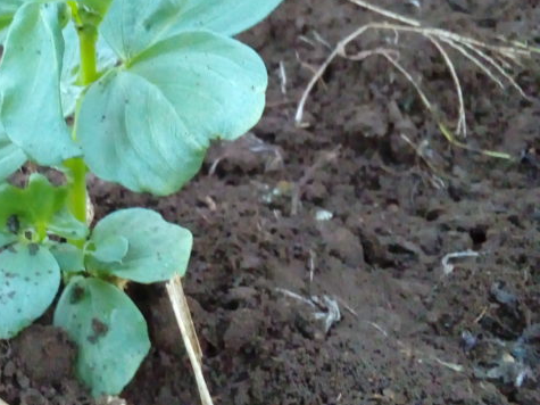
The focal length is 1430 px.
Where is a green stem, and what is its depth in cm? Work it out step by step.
Position in the image: (85, 81)
Endpoints: (77, 8), (77, 220)
Apparent size = 220 - 8 = 212 px
True size ≈ 7.6 cm
Depth = focal length × true size / apparent size = 1430 × 7.6 / 212 = 51.3 cm
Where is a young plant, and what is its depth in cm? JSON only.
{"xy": [81, 84], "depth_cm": 50.0}
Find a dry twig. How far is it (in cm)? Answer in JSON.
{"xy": [196, 365], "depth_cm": 53.8}
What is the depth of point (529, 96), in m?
0.683
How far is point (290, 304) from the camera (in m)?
0.568
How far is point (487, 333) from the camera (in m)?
0.571
